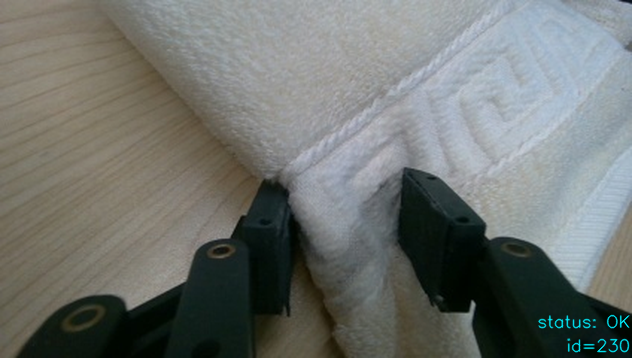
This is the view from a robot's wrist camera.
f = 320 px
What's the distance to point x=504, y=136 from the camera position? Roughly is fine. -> 12 centimeters
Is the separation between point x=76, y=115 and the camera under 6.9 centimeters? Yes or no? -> No
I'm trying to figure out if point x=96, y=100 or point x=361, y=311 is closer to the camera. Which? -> Point x=361, y=311
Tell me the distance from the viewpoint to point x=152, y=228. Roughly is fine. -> 10 centimeters
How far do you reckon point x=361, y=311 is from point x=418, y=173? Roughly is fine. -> 4 centimeters
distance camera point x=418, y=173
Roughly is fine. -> 9 centimeters
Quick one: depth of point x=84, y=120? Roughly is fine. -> 11 centimeters
